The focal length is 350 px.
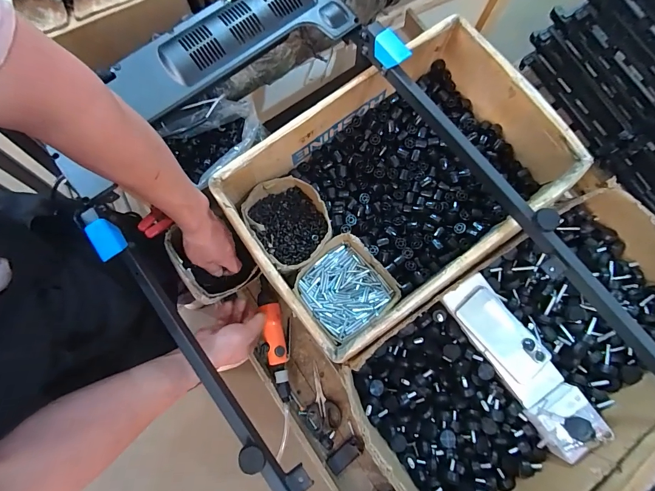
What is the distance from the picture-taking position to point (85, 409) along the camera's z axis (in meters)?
0.40

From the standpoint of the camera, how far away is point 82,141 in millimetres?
334

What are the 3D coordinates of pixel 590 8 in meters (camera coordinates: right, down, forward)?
(0.817, -0.737, 1.074)

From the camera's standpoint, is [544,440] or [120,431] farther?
[544,440]

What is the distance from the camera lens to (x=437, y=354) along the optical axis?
0.62m

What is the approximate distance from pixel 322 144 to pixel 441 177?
0.24 metres

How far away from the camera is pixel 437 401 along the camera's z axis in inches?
23.56

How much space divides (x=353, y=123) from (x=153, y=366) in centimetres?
53.4

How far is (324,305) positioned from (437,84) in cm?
49.1

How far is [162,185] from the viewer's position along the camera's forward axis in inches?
17.15

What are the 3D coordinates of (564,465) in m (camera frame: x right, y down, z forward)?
(0.374, 0.348, 0.546)

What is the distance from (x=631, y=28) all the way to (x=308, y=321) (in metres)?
1.29

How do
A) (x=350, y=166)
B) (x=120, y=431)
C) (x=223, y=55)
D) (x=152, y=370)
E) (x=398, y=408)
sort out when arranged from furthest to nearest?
(x=350, y=166)
(x=398, y=408)
(x=223, y=55)
(x=152, y=370)
(x=120, y=431)

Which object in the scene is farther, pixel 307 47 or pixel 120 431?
pixel 307 47

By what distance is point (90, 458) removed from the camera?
0.36 meters

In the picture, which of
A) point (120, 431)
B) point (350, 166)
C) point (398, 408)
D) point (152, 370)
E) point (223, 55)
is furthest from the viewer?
point (350, 166)

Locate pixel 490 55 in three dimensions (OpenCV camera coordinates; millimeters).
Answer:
(275, -320, 582)

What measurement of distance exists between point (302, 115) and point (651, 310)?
697mm

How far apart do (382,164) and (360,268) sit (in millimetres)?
208

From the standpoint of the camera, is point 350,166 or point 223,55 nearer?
point 223,55

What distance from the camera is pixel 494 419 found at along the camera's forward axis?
1.872 ft

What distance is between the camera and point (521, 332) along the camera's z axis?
0.59m

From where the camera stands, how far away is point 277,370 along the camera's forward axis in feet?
2.17
